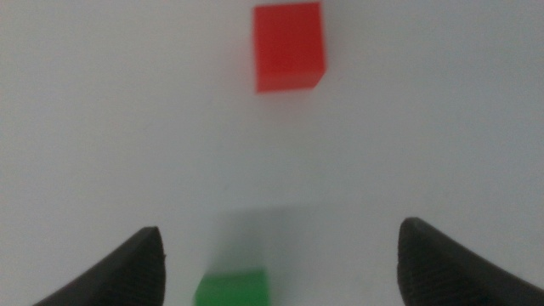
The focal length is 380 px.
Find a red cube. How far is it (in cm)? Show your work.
Pixel: (289, 44)
Opposite edges: (253, 49), (324, 44)
Apparent size = √((324 − 253)² + (49 − 44)²) = 71 px
Actual size ≈ 5.0 cm
Depth = focal length × actual size / apparent size = 380 × 5.0 / 71 = 26.8 cm
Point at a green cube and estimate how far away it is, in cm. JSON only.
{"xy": [231, 287], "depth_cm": 27.7}
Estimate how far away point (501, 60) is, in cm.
33.7
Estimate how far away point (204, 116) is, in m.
0.320
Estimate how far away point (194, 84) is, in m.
0.322
